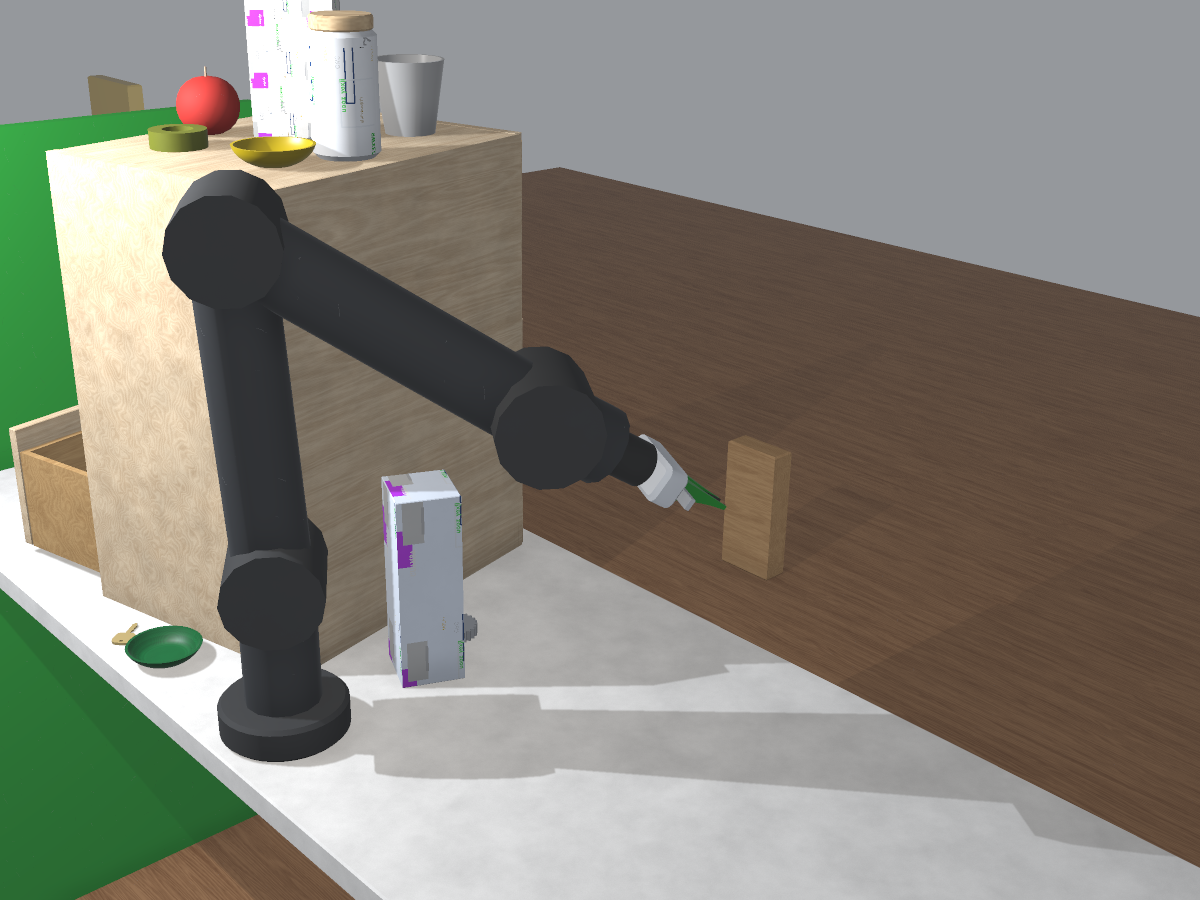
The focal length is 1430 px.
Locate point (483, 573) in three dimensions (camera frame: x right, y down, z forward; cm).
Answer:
(-14.0, 14.9, 172.0)

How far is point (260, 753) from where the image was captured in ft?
4.418

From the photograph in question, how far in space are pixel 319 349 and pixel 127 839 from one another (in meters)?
1.256

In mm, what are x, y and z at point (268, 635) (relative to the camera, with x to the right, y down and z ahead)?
(-304, 170, 1310)

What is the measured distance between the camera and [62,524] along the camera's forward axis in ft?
5.544

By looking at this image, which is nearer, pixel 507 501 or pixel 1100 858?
pixel 1100 858

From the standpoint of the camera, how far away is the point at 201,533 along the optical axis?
1.509 m

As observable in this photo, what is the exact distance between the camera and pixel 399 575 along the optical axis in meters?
1.429

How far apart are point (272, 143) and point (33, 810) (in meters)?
1.245

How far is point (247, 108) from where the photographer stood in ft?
6.816

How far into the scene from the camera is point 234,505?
1.282 m

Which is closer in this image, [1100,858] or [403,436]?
[1100,858]

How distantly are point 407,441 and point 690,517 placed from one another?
7.024ft

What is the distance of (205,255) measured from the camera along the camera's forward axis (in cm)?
117.0

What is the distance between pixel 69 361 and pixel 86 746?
2.025 feet

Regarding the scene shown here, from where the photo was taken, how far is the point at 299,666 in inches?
53.19

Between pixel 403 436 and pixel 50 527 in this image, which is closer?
pixel 403 436
